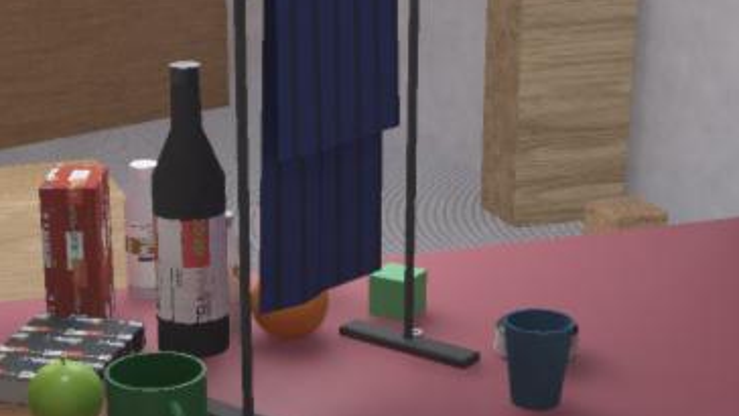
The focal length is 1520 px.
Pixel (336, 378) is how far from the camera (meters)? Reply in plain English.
The camera sees pixel (336, 378) at a depth of 1.52m.
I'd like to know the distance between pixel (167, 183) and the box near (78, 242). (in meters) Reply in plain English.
Between pixel (167, 183) and the box near (78, 242), the distance is 0.14m.
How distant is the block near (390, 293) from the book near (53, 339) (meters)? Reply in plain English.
The book near (53, 339) and the block near (390, 293) are 0.37m apart.
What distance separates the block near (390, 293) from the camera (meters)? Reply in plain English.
The block near (390, 293) is at a depth of 1.67m.
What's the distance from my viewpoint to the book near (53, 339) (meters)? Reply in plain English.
The range from the camera to the book near (53, 339) is 1.54m.
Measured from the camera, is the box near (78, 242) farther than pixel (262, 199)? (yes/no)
Yes.
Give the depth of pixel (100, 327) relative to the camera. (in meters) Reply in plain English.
In camera coordinates, pixel (100, 327) has a depth of 1.57m.
